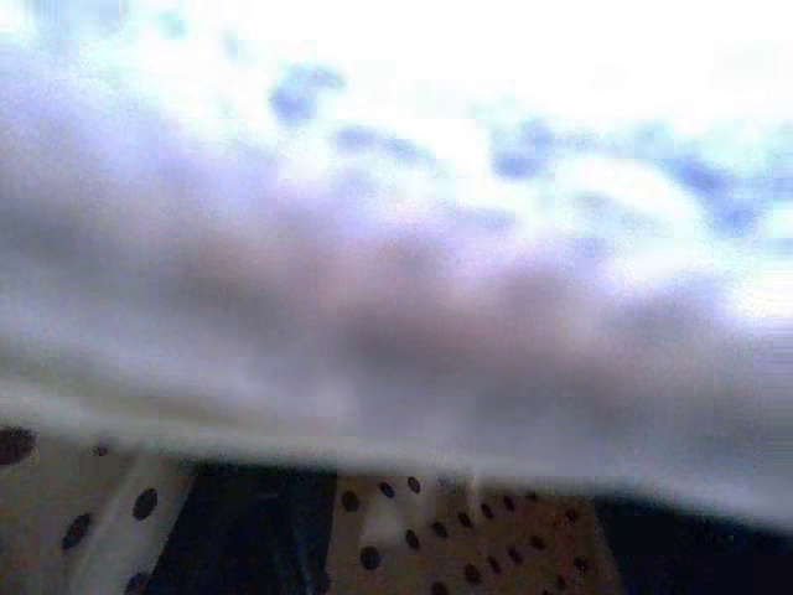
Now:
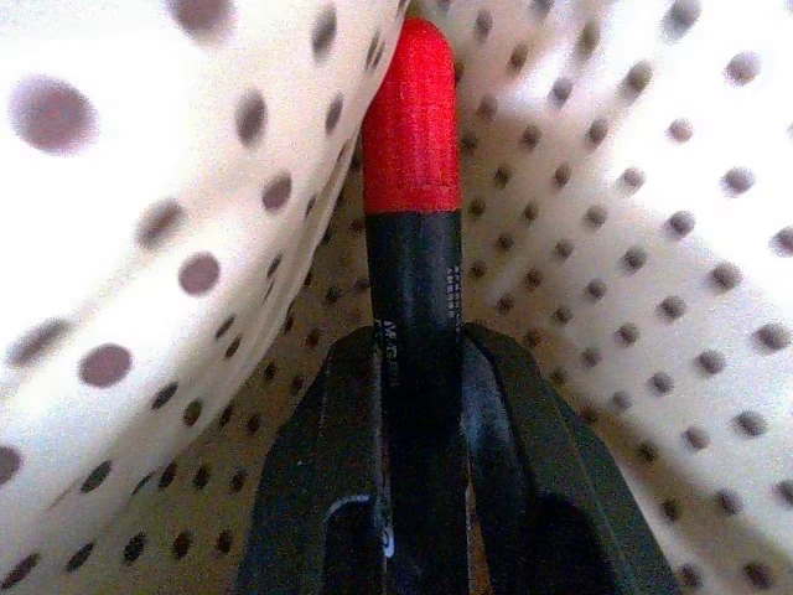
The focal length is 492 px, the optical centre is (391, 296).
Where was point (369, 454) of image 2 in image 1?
moved
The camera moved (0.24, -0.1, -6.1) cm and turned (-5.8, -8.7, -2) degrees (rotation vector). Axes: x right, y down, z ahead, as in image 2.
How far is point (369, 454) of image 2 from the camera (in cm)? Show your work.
In image 1: it moved, so can't triangulate
Depth ≈ 6.4 cm
